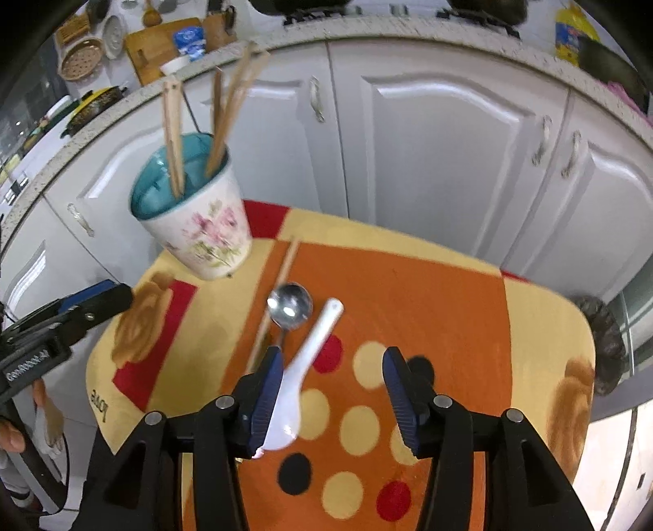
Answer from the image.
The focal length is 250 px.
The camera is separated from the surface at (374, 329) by 21.6 cm.
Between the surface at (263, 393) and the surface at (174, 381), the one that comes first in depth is the surface at (263, 393).
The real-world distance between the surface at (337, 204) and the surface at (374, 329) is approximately 50.9 cm.
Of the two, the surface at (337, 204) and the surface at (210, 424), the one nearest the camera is the surface at (210, 424).
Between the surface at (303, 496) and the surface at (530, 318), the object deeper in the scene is the surface at (530, 318).
